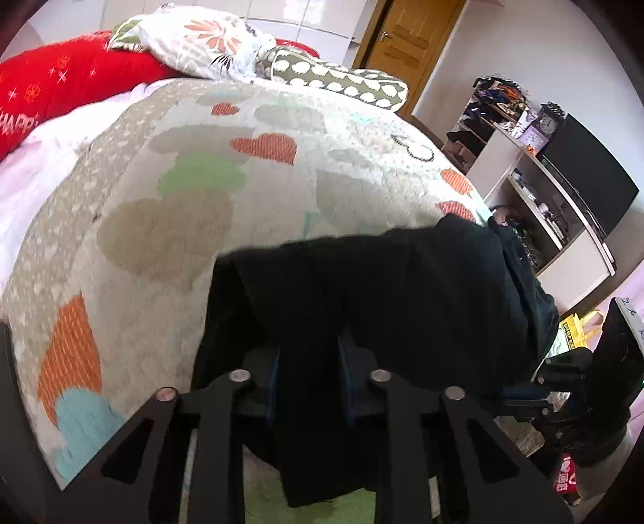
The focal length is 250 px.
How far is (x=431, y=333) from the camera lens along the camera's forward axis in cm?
15.9

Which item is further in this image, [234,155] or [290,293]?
[234,155]

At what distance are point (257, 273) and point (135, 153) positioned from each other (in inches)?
10.20

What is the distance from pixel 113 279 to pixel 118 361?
6.5cm

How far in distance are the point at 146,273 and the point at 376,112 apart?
0.639 m

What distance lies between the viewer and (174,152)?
0.247m

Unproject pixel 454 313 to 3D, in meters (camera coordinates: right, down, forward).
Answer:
(0.118, 0.041, 0.176)

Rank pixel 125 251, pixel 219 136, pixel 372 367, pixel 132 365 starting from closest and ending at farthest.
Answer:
pixel 372 367, pixel 132 365, pixel 125 251, pixel 219 136

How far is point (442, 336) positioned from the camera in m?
0.161

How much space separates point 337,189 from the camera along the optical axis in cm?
27.6

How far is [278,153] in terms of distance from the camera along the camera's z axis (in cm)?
29.5

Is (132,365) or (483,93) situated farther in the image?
(483,93)

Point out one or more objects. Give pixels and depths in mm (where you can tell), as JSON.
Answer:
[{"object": "floral pillow", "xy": [201, 36]}, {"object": "dotted bolster", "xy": [342, 81], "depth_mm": 527}, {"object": "heart-patterned quilt", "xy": [201, 181], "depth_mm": 227}, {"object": "TV", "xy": [583, 181]}, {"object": "red pillow", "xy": [60, 81]}, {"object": "wooden door", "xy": [410, 36]}]

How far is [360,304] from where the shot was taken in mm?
146

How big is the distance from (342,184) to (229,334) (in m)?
0.226

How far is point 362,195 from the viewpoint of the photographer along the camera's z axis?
28.3 cm

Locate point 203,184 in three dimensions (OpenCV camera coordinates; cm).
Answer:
(-10.7, -8.0, 22.6)

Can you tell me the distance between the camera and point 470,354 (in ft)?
0.531
